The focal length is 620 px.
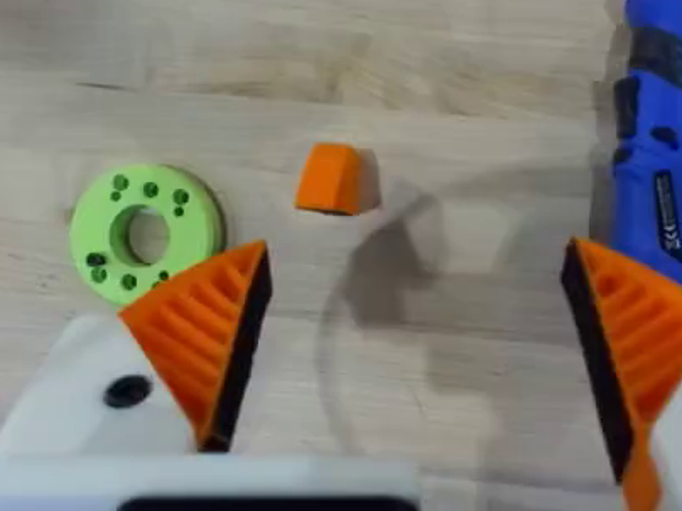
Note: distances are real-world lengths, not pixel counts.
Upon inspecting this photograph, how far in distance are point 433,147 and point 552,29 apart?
0.343 ft

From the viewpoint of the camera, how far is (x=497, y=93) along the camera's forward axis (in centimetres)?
37.3

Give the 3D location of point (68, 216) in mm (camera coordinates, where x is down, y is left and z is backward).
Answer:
(-26, 174, -417)

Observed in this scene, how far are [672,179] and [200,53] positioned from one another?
0.296 m

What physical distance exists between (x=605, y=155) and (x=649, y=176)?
0.150ft

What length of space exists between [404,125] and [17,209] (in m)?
0.255

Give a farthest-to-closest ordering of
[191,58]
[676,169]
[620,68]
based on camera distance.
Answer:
1. [191,58]
2. [620,68]
3. [676,169]

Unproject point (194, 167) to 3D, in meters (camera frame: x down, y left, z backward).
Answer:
(-0.056, 0.092, -0.403)

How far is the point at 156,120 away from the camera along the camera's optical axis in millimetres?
406

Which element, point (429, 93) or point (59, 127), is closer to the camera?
point (429, 93)

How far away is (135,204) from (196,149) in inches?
2.01

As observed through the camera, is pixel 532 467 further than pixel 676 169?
Yes

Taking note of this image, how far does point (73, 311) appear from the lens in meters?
0.418

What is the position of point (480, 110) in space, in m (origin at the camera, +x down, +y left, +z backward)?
(-0.091, -0.087, -0.375)

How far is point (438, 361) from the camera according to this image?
38.4cm

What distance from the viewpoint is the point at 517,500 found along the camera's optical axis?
38.0 centimetres

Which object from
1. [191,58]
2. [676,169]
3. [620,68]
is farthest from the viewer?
[191,58]

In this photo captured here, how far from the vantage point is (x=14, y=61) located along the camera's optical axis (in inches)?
16.51

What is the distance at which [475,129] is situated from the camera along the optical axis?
376 millimetres

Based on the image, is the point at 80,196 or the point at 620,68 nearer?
the point at 620,68

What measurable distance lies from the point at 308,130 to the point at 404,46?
81 mm

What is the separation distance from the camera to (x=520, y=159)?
372mm

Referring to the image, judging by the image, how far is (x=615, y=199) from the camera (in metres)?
0.340
